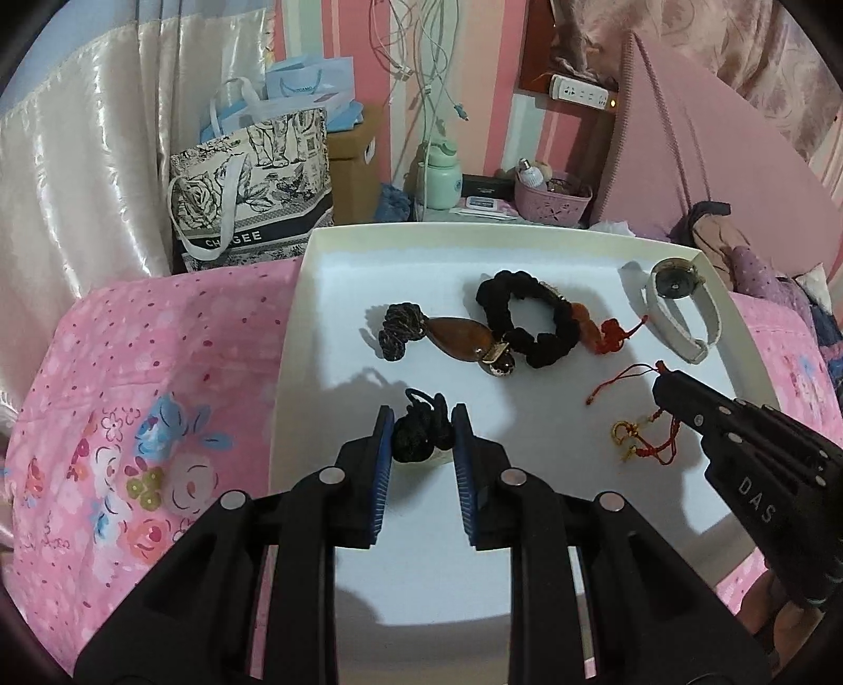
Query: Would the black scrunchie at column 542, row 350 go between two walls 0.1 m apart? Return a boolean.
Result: true
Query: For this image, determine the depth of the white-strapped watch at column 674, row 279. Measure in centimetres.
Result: 19.0 cm.
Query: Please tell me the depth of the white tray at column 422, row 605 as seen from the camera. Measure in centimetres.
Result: The depth is 10.7 cm.
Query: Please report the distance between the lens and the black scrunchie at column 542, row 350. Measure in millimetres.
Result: The depth is 167 mm.
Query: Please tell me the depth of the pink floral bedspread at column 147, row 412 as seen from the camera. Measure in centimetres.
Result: Maybe 13.0 cm.
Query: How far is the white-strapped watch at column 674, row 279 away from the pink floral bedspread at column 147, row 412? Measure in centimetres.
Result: Estimated: 36.1 cm.
